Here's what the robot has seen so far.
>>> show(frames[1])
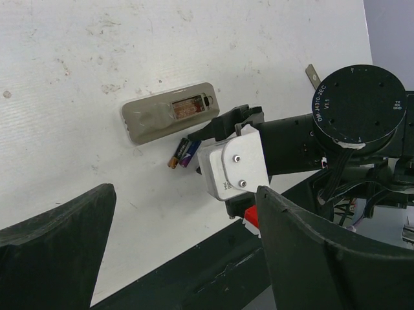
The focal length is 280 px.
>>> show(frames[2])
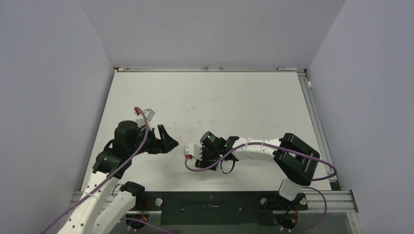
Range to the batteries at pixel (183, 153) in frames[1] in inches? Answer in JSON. {"estimate_in": 14.5}
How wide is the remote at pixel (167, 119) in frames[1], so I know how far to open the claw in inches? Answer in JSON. {"estimate_in": 2.0}
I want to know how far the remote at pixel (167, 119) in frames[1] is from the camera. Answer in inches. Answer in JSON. {"estimate_in": 13.2}
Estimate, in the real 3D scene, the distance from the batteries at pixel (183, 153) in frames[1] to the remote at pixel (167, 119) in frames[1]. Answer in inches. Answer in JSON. {"estimate_in": 2.2}
